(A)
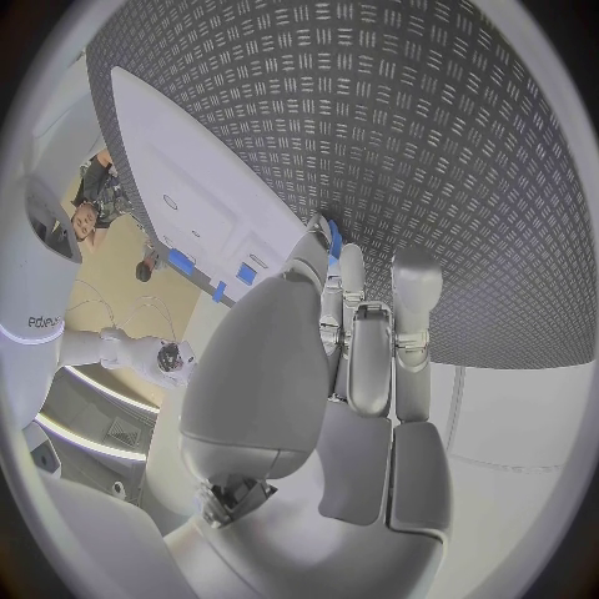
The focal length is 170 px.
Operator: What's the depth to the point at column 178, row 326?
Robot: That's 143.4 cm.
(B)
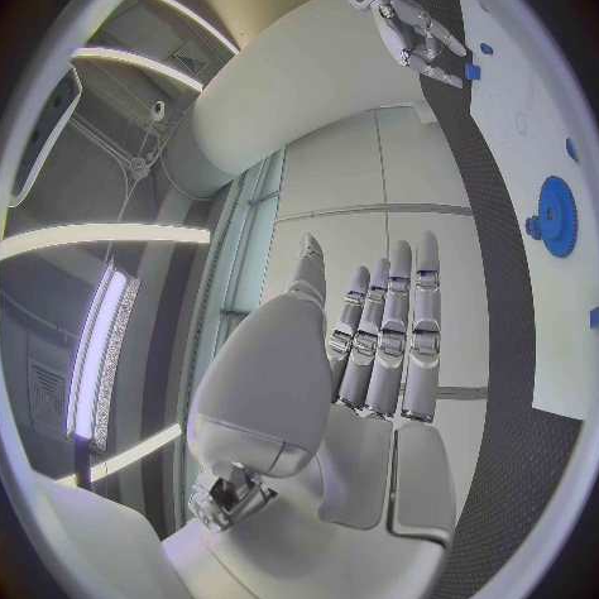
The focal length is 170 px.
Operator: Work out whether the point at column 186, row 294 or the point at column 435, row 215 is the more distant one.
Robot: the point at column 186, row 294
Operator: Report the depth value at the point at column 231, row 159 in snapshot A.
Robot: It's roughly 10.2 cm from the lens.
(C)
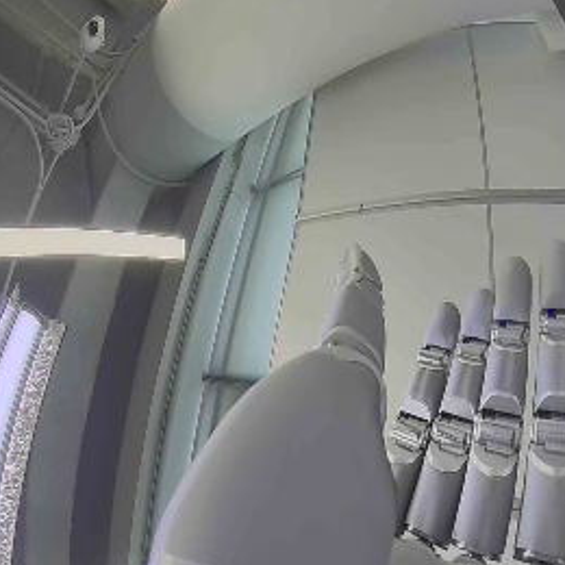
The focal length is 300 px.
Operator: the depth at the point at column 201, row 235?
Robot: Its depth is about 198.8 cm.
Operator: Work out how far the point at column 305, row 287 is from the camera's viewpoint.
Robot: I'd estimate 123.7 cm.
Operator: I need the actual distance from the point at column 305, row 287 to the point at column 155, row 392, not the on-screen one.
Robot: Best guess: 109.7 cm.
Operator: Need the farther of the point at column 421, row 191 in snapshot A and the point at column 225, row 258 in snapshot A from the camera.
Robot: It would be the point at column 225, row 258 in snapshot A.
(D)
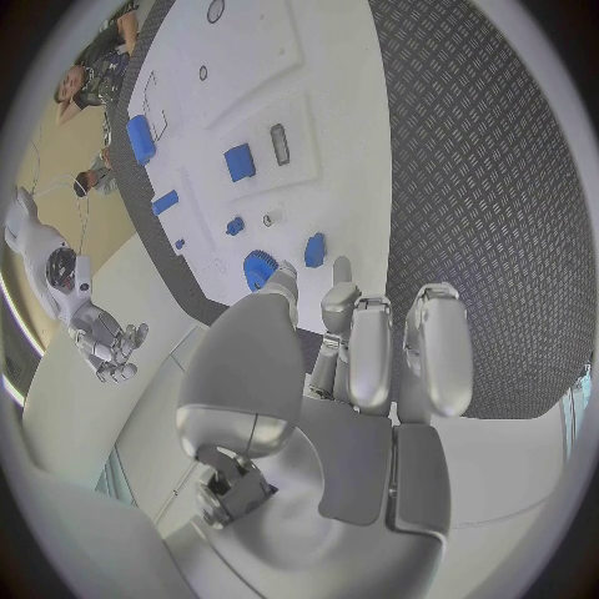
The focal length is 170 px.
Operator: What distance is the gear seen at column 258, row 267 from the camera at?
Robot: Roughly 19.0 cm.
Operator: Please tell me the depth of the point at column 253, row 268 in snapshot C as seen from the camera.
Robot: I'd say 210.3 cm.
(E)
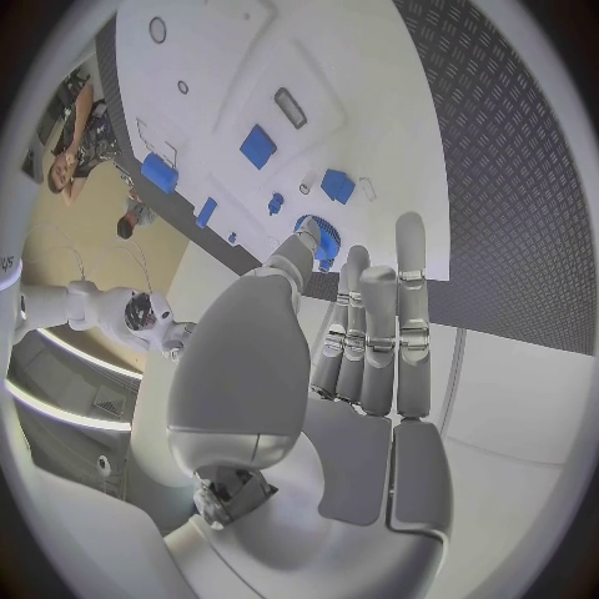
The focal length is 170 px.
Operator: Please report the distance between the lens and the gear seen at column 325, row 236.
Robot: Approximately 18.0 cm.
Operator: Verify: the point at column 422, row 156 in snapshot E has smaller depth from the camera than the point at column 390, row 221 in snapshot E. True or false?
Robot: true
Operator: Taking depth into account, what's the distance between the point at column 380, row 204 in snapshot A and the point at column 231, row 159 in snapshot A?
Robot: My estimate is 10.8 cm.
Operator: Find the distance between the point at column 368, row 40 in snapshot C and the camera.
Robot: Roughly 115.2 cm from the viewpoint.
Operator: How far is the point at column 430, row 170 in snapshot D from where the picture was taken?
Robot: It's 8.3 cm away.
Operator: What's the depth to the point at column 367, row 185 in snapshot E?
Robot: 11.8 cm or so.
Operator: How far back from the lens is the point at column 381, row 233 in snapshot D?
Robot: Its depth is about 12.4 cm.
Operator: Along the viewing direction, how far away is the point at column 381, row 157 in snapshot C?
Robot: 118.8 cm, roughly.
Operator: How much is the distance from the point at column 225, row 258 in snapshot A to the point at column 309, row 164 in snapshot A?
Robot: Close to 19.8 cm.
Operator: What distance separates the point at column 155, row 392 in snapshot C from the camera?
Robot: It's roughly 168.4 cm from the lens.
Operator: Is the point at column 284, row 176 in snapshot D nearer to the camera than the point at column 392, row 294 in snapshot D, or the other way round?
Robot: The point at column 284, row 176 in snapshot D is the nearer one.
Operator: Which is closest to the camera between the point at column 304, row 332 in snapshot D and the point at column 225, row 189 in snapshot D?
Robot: The point at column 225, row 189 in snapshot D, I think.
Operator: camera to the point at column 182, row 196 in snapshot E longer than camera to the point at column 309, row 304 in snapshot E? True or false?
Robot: false
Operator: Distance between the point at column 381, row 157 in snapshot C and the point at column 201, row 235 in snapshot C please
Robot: 124.9 cm or so.
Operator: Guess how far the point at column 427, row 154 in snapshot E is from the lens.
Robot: The point at column 427, row 154 in snapshot E sits about 7.6 cm away.
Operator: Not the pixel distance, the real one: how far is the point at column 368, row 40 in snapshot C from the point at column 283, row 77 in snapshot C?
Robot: Around 42.7 cm.
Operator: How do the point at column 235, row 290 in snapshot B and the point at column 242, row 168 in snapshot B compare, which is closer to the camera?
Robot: The point at column 242, row 168 in snapshot B is closer to the camera.
